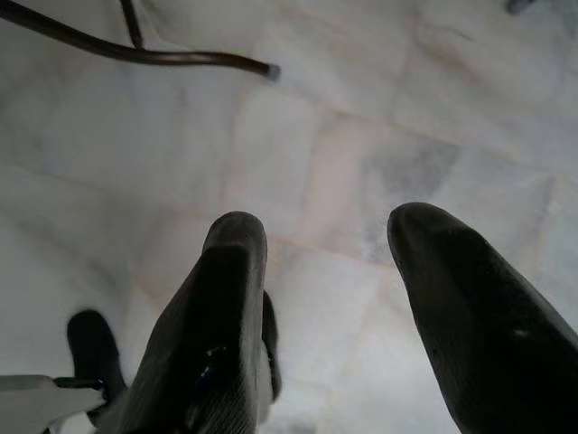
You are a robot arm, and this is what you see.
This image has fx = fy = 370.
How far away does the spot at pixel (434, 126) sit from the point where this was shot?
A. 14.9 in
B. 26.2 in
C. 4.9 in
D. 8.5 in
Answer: B.
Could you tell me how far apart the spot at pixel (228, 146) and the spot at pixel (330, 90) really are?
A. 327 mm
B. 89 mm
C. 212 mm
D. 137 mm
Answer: C.
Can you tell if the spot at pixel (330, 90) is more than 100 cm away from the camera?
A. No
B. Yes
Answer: A.
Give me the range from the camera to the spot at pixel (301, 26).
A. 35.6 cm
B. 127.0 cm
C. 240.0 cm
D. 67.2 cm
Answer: D.
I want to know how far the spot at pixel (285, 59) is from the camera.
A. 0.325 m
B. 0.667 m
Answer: B.
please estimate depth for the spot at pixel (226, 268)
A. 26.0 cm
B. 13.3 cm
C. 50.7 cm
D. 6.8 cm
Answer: D.
